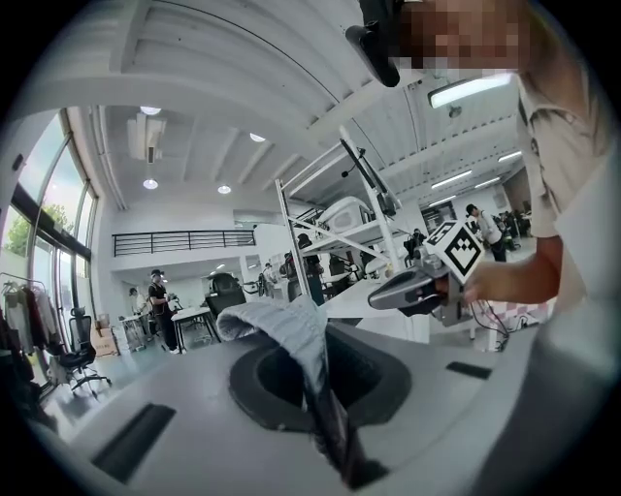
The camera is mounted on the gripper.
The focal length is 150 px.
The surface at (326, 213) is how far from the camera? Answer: Approximately 103.0cm
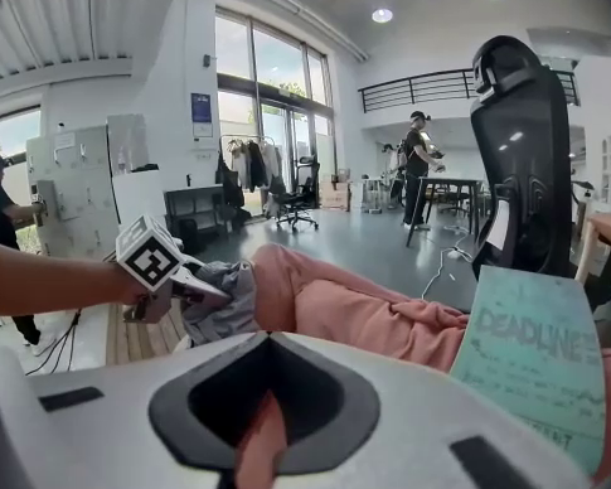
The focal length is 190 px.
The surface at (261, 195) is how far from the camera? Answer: Approximately 370.2cm
